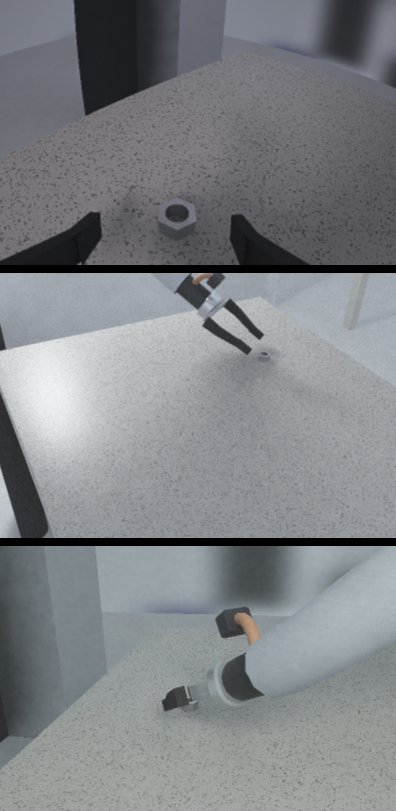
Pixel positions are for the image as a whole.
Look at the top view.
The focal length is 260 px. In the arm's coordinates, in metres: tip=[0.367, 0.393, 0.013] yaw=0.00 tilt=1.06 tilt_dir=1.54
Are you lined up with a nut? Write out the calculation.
Nut: pixel (180, 211)
Spot straight below the gripper: (164, 251)
Offset right in the picture ≈ 0.010 m
Offset up in the picture ≈ 0.032 m
Picture right, in the arm's axes = (cos(yaw), sin(yaw)) = (cos(0.00), sin(0.00)) = (1.000, 0.000)
Picture up, in the arm's axes = (-sin(yaw), cos(yaw)) = (0.000, 1.000)
Move = offset right × picture right + offset up × picture up = 0.010 × (1.000, 0.000) + 0.032 × (0.000, 1.000) = (0.010, 0.032) m
New position = tip + move = (0.367, 0.393) + (0.010, 0.032) = (0.377, 0.425) m
Length of the move = √(0.010² + 0.032²) = 0.034 m
Lined up (within 0.02 m)? 0.034 ≥ 0.02, so no
